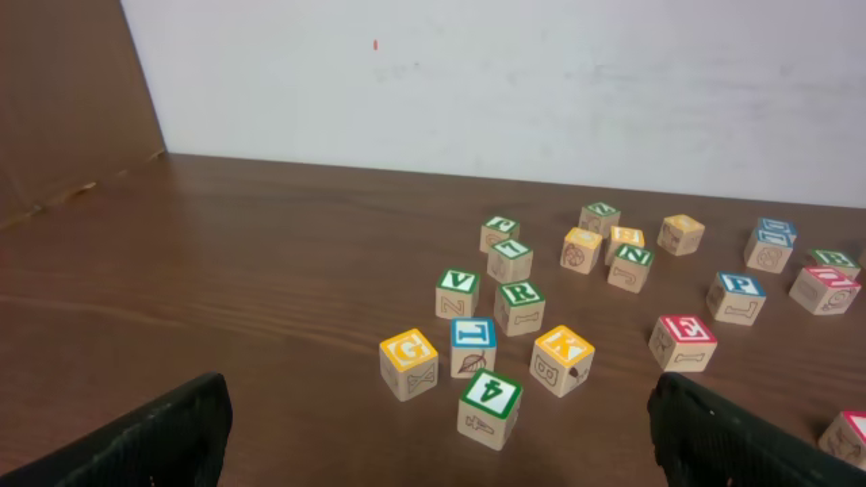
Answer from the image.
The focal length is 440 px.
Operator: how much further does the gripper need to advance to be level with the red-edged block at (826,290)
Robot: 24.0 cm
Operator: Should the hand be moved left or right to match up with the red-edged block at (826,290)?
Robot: Right
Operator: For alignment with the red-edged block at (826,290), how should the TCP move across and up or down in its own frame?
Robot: 32.6 cm right, 12.3 cm down
